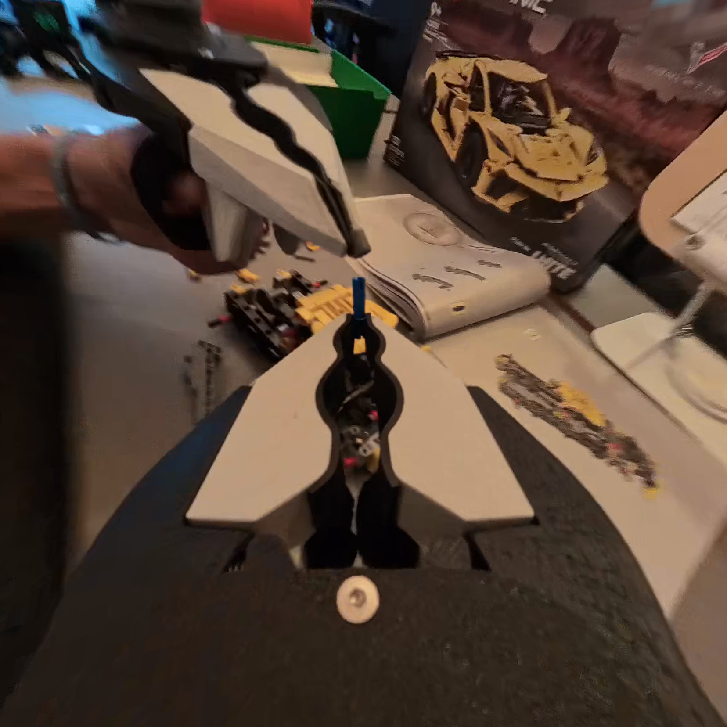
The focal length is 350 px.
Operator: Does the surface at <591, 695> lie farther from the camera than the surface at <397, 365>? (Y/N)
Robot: N
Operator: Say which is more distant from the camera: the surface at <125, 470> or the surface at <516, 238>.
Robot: The surface at <516, 238>
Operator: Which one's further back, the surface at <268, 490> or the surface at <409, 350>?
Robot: The surface at <409, 350>
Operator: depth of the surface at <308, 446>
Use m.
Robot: 0.079 meters
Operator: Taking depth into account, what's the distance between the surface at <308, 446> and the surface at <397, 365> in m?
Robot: 0.038 meters
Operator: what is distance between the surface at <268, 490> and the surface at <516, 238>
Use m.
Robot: 0.505 meters
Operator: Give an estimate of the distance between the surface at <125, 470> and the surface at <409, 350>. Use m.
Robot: 0.205 meters
